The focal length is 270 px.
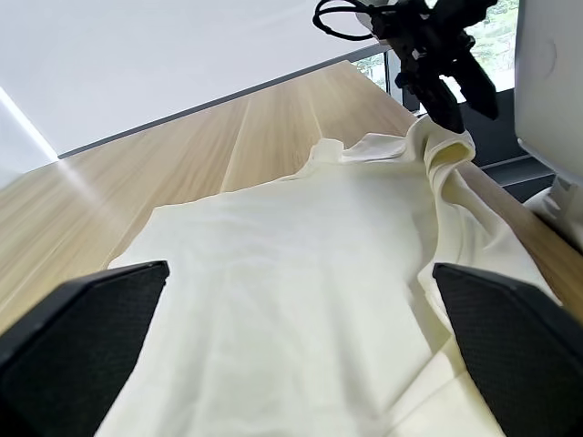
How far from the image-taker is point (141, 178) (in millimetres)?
485

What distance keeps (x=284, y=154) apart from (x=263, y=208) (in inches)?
5.21

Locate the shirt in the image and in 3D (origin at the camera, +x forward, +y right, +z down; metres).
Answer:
(291, 255), at (0.246, -0.004, 0.016)

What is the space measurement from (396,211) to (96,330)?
236mm

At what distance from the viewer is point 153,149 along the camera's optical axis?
0.59m

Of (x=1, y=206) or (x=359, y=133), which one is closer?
(x=359, y=133)

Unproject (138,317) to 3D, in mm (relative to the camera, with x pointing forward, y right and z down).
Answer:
(79, -45, 23)

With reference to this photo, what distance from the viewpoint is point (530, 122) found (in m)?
0.18

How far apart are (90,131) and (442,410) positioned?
3.151ft

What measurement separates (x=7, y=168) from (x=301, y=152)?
0.79 m

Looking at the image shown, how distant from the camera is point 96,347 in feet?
0.20

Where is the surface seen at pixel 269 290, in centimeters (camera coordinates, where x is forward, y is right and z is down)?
(22.3, -2.2, 4.3)

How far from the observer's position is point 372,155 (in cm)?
32.9

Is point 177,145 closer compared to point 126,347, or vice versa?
point 126,347

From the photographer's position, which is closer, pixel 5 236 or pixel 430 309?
pixel 430 309

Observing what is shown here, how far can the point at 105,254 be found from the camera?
0.33 m

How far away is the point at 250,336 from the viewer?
0.20 m

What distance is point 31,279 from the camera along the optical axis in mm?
334
